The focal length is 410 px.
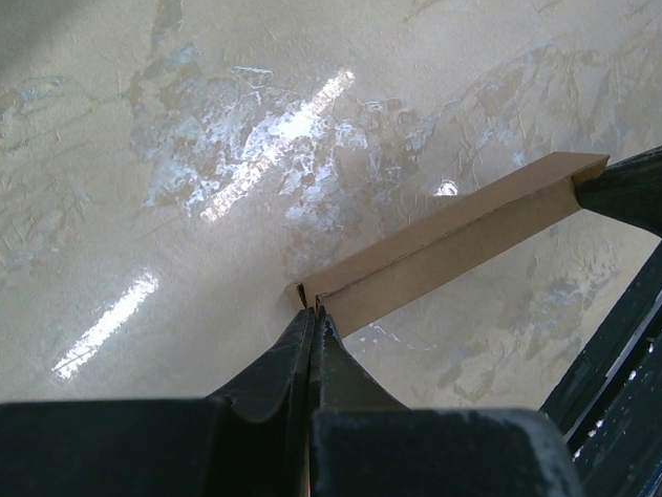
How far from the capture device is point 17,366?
20.7 centimetres

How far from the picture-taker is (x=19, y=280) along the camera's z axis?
20.8 cm

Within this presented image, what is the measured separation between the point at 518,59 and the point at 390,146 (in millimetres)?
108

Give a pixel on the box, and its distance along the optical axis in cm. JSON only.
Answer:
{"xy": [447, 245], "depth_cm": 17.0}

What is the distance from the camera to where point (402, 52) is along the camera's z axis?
9.78 inches

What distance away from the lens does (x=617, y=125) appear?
0.280 meters

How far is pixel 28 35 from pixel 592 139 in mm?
341

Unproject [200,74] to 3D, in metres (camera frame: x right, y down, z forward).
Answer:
(-0.071, -0.095, 0.225)

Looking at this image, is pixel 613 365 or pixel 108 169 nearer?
pixel 108 169

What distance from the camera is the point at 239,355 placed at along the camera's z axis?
22.9 cm

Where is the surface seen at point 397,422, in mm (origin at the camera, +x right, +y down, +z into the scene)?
(5, 14, 33)

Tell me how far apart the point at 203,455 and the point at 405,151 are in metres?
0.236

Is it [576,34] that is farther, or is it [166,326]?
[576,34]

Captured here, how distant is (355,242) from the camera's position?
0.242m

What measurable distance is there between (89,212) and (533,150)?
269 mm

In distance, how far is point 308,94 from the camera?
237 millimetres

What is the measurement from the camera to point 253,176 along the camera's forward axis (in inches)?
9.09

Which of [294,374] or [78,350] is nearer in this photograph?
[294,374]
